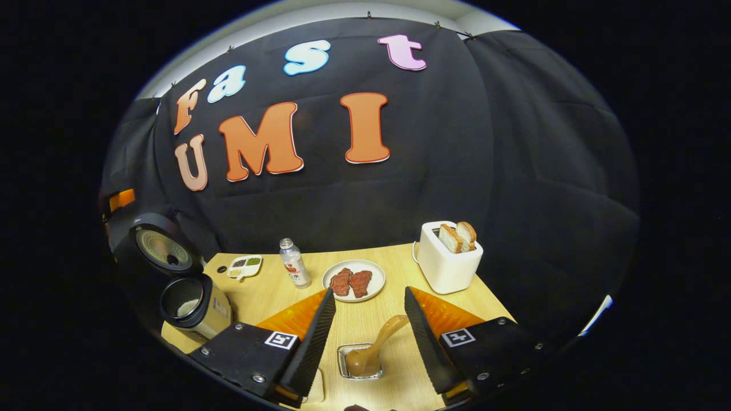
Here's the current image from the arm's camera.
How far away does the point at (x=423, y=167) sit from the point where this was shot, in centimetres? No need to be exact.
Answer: 64 centimetres
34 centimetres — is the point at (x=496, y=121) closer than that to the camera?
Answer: no
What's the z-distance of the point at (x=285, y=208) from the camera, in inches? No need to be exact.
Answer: 27 inches
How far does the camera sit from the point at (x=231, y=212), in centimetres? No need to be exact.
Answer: 66 centimetres
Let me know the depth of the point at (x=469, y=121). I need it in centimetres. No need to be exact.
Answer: 57 centimetres
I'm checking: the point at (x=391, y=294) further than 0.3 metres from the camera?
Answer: yes
